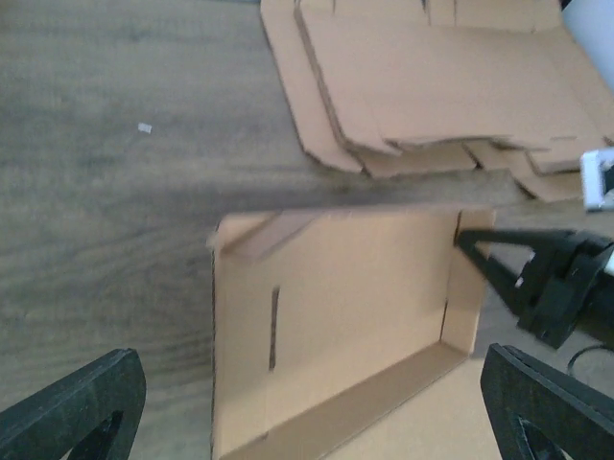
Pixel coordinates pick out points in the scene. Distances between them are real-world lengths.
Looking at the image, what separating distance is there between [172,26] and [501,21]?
0.59 meters

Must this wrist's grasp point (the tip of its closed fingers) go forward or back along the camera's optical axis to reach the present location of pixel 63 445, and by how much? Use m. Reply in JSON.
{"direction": "back", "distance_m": 0.029}

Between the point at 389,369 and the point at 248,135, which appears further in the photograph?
the point at 248,135

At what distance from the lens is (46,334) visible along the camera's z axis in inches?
11.77

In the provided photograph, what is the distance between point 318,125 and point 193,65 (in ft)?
0.57

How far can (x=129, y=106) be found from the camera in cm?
41.5

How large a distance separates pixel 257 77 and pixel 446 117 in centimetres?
27.5

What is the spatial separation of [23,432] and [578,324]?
295mm

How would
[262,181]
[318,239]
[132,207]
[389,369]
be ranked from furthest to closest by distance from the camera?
[262,181], [132,207], [389,369], [318,239]

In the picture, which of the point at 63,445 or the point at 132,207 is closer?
the point at 63,445

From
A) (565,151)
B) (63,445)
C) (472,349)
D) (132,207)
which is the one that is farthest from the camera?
(565,151)

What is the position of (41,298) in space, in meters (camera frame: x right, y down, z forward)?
(-0.224, 0.054, 0.310)

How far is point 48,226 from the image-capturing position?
336mm

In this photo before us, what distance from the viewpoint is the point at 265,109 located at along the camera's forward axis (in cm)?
46.7

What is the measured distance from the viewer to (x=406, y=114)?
52.4 cm

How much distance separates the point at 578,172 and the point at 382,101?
0.32 metres

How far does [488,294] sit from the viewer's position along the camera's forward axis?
43.3 centimetres

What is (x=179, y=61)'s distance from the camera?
465 millimetres

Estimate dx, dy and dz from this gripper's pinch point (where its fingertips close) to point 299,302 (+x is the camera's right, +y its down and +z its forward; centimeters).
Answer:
(-0.7, 0.6, 12.6)

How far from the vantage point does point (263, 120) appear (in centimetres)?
45.8

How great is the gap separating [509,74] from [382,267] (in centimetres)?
56.0

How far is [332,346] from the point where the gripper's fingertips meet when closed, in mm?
159

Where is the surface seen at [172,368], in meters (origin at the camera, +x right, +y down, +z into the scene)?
(-0.116, 0.113, 0.313)

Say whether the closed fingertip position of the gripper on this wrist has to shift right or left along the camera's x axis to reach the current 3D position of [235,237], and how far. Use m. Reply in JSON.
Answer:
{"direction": "left", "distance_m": 0.034}

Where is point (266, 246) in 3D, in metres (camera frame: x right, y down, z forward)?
(-0.020, 0.006, 0.166)

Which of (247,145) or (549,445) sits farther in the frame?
(247,145)

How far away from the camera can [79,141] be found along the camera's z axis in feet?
1.25
